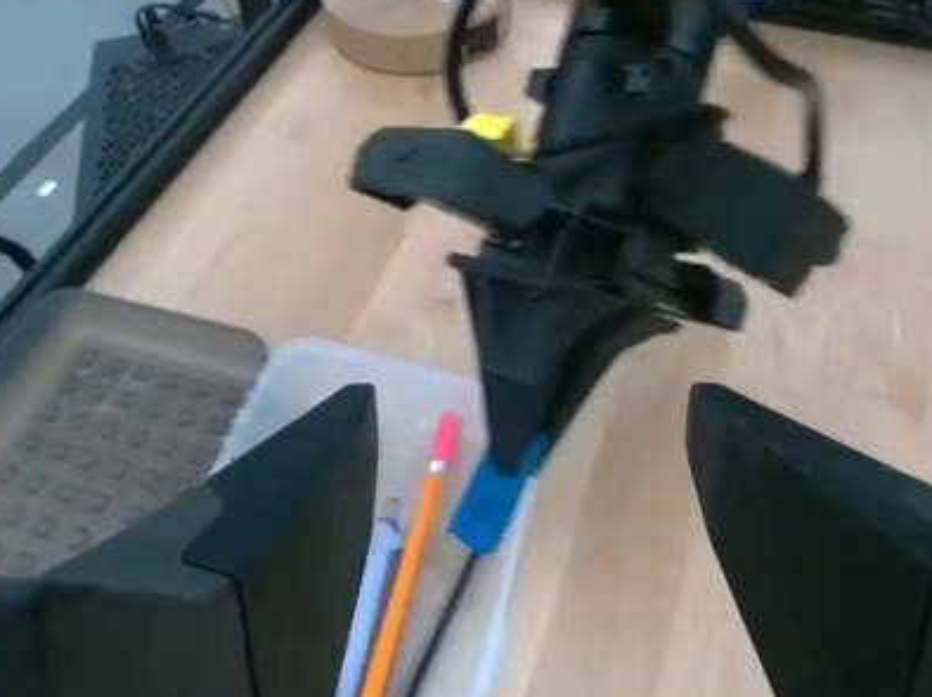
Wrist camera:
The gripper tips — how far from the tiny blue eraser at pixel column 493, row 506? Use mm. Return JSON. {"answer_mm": 177}
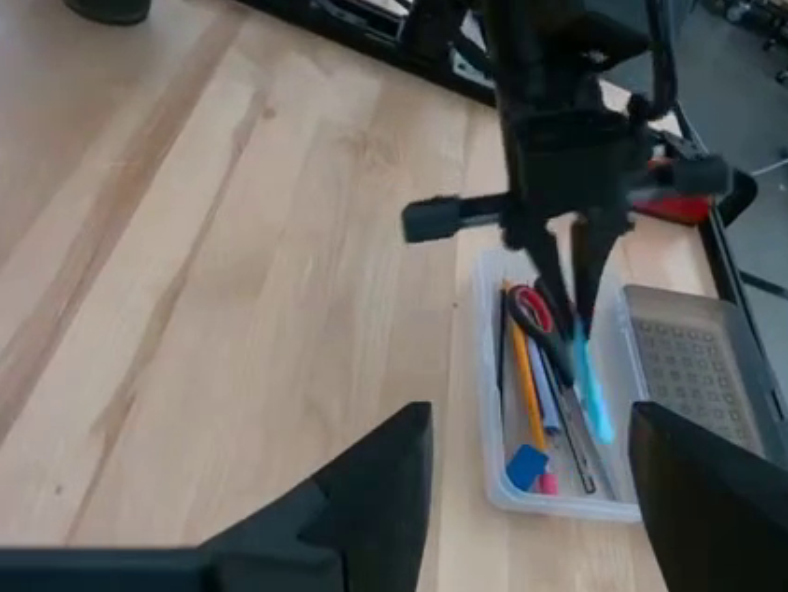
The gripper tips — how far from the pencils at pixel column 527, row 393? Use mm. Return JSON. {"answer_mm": 337}
